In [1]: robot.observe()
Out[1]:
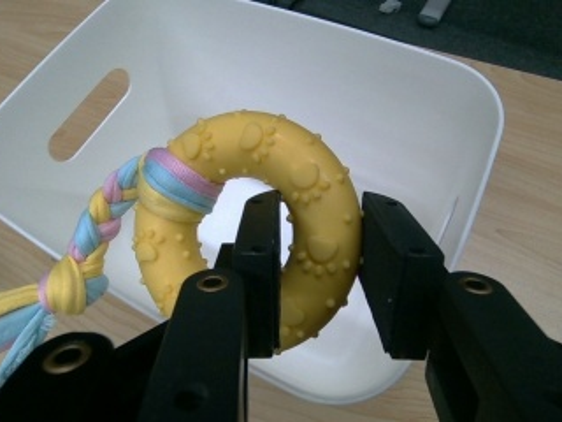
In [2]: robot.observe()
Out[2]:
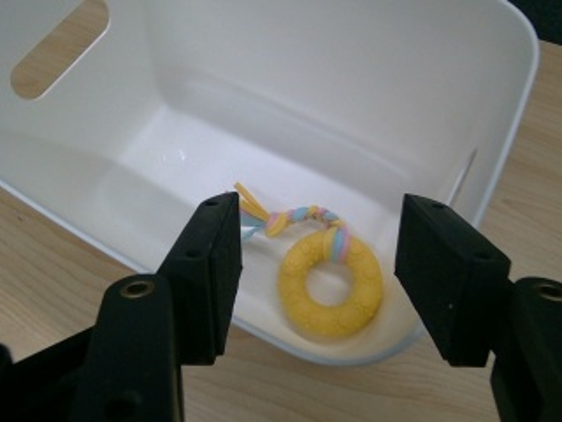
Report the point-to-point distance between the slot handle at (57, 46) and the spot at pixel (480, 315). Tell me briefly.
0.448 meters
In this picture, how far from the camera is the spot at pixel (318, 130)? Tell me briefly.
About 0.306 meters from the camera.
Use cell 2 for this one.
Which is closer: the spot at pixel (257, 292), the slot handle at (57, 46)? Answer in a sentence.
The closer one is the spot at pixel (257, 292).
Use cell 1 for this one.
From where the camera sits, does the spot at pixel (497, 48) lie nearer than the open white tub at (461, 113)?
no
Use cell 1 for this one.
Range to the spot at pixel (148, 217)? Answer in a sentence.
The depth is 0.099 meters.
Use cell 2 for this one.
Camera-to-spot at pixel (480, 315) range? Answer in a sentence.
It's 0.074 meters away.
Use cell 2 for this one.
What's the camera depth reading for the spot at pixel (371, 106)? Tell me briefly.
0.269 meters from the camera.
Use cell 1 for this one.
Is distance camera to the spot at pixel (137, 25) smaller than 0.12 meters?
no
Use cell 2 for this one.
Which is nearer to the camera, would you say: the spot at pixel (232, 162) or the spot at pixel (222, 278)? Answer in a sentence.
The spot at pixel (222, 278) is nearer.
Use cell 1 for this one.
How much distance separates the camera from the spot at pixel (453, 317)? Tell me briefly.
About 0.065 meters.
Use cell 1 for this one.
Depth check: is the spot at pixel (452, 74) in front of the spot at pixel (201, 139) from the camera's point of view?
no
